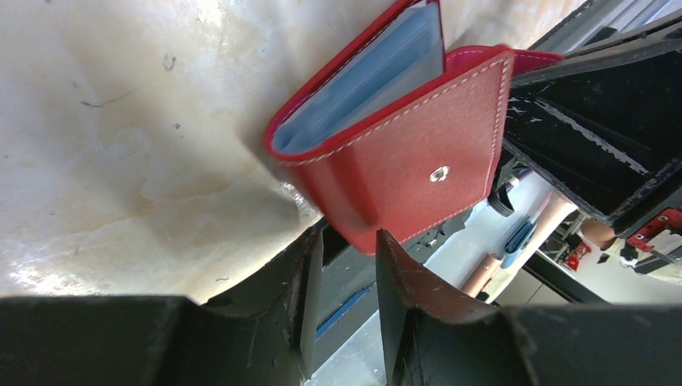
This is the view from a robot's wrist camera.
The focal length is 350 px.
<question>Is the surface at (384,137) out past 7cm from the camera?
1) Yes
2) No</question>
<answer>1)</answer>
